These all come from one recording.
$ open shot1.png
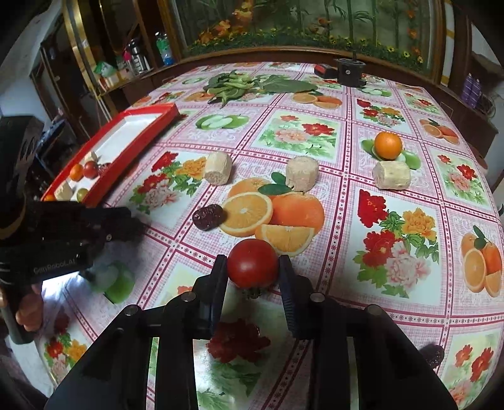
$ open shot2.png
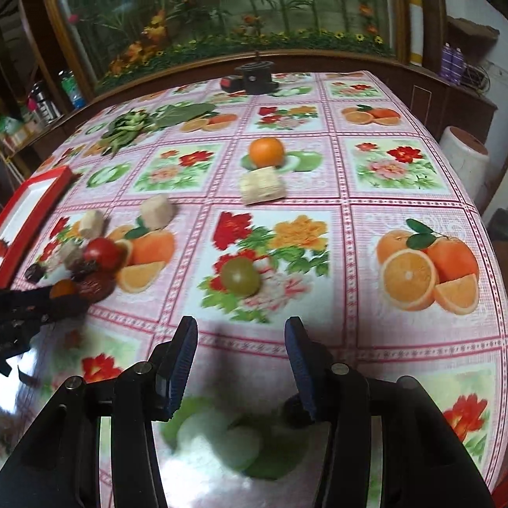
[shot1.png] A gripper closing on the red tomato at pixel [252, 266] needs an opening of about 3 cm.
